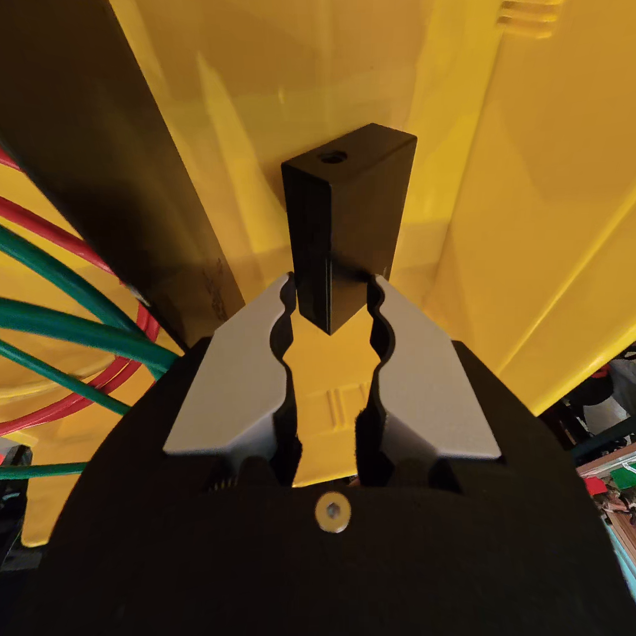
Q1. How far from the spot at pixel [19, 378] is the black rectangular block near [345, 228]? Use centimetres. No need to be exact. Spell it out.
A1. nineteen centimetres

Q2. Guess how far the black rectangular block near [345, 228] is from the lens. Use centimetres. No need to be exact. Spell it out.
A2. eleven centimetres

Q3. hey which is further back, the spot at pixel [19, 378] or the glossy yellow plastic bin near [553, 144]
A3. the spot at pixel [19, 378]

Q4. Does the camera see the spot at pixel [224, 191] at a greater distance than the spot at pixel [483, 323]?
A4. no

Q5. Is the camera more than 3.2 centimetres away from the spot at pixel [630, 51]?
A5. yes

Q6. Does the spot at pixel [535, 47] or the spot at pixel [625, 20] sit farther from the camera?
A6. the spot at pixel [535, 47]

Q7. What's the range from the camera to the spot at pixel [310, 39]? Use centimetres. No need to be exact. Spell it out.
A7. ten centimetres

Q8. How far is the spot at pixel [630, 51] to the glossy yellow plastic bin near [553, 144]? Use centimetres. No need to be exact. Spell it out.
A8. three centimetres

